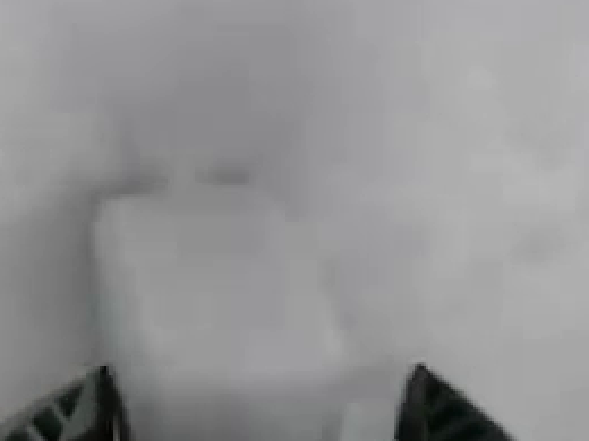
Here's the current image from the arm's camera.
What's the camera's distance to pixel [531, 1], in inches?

4.6 in

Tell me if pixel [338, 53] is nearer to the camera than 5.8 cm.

No

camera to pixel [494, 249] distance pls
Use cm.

13.9 cm

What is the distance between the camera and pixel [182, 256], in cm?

10.8 cm

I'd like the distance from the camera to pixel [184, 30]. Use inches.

4.4 in

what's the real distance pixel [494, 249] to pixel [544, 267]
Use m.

0.008 m

